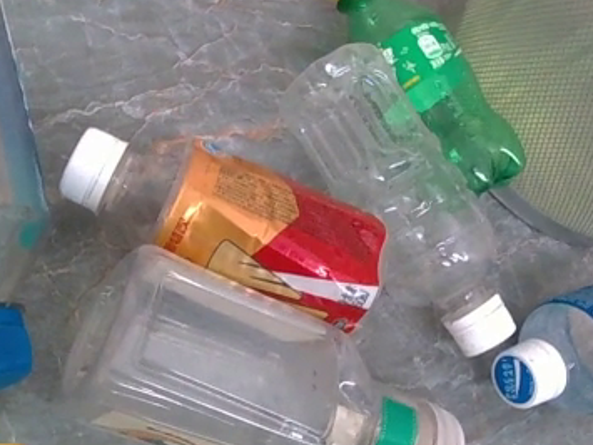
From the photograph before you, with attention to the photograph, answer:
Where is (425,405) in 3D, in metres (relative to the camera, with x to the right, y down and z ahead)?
(0.056, 0.079, 0.279)

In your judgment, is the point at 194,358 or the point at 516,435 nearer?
the point at 194,358

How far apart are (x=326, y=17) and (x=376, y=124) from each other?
13.7 cm

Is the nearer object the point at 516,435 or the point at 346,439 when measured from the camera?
the point at 346,439

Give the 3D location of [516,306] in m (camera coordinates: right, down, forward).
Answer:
(0.132, 0.051, 0.385)

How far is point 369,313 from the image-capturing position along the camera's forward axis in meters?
0.334

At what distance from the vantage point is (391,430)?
259mm

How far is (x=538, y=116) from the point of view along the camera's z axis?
1.199ft

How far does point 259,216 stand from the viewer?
0.846 feet

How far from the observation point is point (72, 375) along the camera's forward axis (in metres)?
0.227

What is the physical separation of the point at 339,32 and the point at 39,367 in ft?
0.895

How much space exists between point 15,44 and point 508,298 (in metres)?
0.295

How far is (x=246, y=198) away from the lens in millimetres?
259

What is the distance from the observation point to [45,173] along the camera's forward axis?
0.290 metres

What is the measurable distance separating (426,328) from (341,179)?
0.095 metres

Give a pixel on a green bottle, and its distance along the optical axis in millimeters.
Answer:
[428,71], 354 millimeters

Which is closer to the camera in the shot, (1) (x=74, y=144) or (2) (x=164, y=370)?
(2) (x=164, y=370)

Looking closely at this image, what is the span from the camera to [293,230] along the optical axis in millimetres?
261
